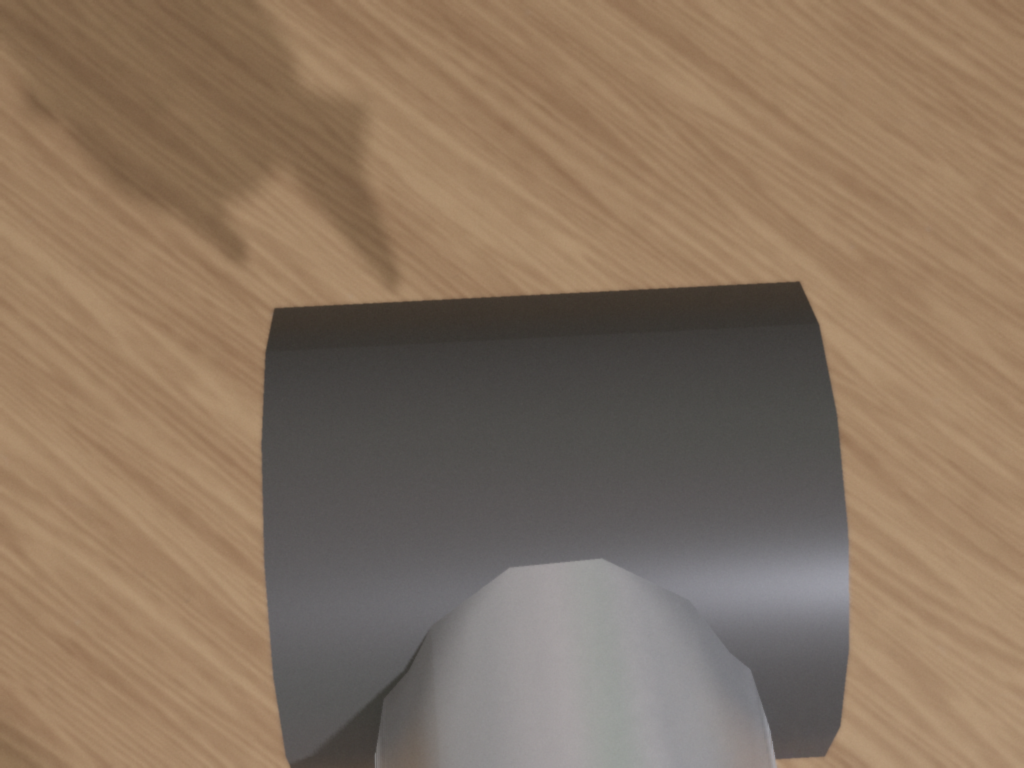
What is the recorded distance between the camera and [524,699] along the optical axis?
222 millimetres

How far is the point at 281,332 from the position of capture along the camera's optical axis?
0.251 meters

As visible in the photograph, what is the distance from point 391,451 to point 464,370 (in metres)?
0.015

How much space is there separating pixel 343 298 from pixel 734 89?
0.194 metres

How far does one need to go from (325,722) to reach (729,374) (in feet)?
0.222

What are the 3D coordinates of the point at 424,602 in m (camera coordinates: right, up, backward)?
(-0.011, -0.027, -0.234)

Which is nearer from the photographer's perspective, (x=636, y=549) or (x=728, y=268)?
(x=636, y=549)

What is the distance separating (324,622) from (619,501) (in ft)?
0.129

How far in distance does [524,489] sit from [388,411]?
0.020 metres

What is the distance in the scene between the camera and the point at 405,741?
23.1cm

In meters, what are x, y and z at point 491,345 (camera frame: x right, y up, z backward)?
(-0.003, 0.005, -0.245)

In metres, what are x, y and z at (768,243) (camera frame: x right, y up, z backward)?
(0.110, 0.060, -0.815)

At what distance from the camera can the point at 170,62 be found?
0.834 meters

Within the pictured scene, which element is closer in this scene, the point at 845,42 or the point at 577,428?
the point at 577,428

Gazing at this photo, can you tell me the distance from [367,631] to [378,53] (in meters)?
0.627

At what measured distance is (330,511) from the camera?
0.234 meters

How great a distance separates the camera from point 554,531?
23.4 cm

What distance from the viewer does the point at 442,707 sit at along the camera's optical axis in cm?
22.7

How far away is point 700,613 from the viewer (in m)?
0.235

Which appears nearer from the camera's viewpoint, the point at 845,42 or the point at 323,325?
the point at 323,325

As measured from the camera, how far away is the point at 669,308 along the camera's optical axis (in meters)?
0.253
